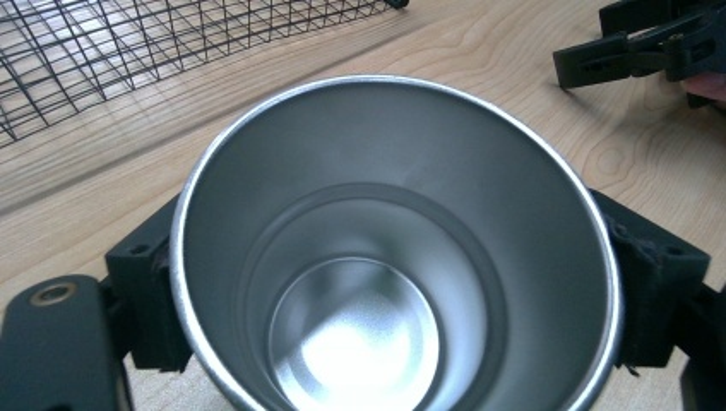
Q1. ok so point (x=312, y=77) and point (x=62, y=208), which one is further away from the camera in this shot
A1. Point (x=312, y=77).

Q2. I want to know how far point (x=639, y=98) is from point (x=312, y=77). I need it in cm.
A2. 21.3 centimetres.

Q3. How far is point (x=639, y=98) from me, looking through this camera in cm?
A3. 24.3 centimetres.

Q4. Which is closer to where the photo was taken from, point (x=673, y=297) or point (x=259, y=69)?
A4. Point (x=673, y=297).

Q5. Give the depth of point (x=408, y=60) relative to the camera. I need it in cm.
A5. 23.7 centimetres.

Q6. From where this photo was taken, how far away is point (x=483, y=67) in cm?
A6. 24.4 centimetres.

